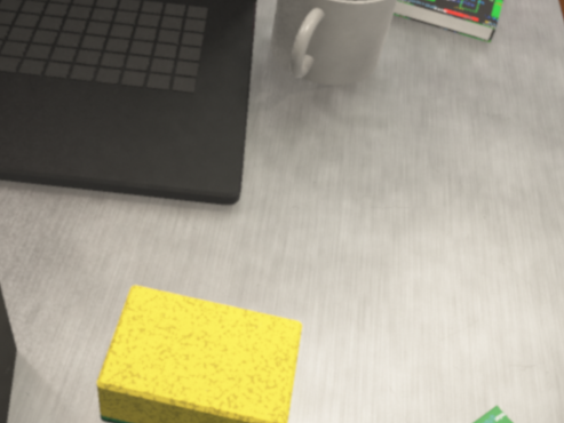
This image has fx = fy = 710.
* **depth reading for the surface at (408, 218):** 487 millimeters.
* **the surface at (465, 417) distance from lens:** 398 millimeters.
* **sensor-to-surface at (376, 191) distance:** 499 millimeters.
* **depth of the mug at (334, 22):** 524 millimeters.
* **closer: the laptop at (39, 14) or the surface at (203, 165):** The surface at (203, 165).
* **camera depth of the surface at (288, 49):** 559 millimeters.
